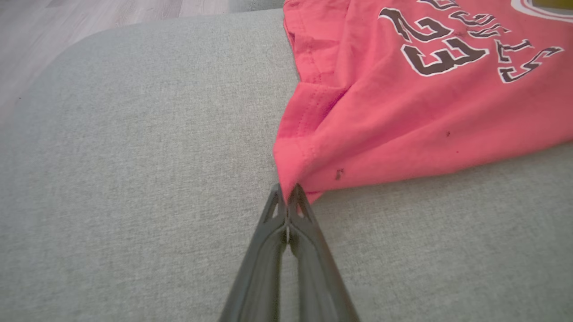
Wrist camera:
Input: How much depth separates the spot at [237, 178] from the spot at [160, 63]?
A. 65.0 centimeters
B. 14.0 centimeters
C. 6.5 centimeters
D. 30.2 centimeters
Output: C
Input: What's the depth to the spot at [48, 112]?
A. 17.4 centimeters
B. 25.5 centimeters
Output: A
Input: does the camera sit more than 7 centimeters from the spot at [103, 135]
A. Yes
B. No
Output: A
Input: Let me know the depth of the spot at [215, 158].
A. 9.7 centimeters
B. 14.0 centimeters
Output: B
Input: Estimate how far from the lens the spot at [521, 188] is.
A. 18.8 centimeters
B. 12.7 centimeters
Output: B
